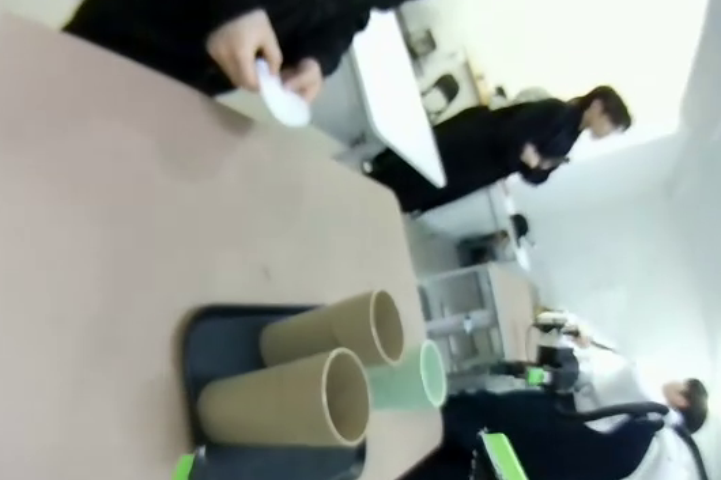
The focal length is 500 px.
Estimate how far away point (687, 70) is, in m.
3.053
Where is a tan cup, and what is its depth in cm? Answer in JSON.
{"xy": [312, 400], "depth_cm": 40.4}
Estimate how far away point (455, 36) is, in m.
4.251
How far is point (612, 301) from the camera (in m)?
4.324
